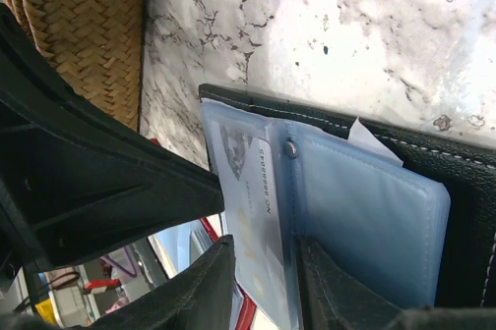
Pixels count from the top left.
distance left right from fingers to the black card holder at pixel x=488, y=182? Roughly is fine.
5 cm to the right, approximately.
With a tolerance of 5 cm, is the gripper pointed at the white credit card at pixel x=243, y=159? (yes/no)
yes
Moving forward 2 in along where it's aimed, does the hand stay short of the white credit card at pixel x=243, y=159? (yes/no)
no
